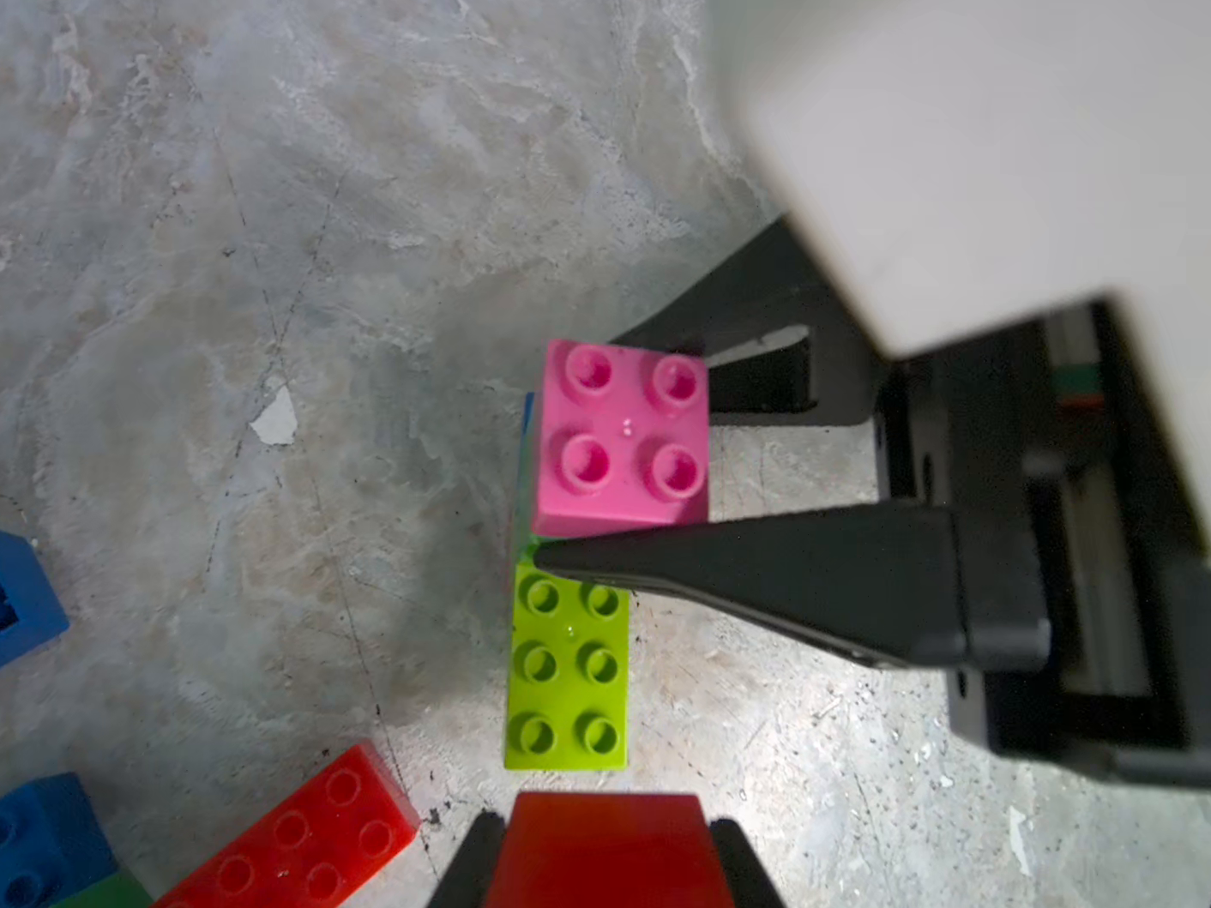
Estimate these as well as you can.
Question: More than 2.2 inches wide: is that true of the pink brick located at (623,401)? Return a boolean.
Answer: False

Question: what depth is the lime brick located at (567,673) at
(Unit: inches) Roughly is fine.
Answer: 6

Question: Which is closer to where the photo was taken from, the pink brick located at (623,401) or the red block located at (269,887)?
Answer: pink brick

